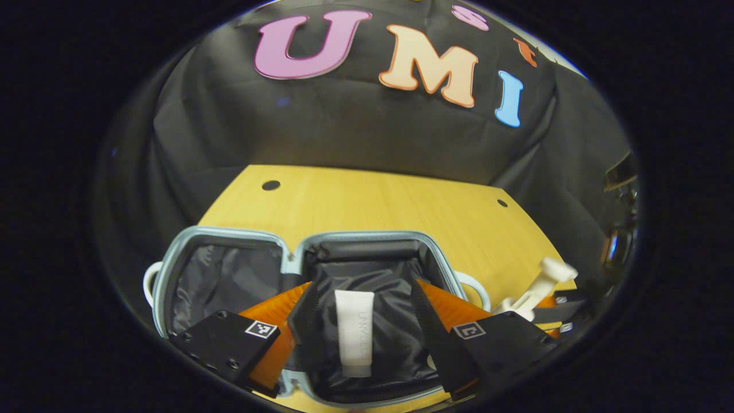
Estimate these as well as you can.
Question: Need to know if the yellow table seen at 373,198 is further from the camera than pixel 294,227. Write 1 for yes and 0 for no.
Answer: 1

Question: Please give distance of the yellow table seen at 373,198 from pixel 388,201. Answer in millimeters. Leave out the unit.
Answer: 43

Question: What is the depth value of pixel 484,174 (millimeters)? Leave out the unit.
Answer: 680

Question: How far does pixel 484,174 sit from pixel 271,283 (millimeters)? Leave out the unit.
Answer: 857

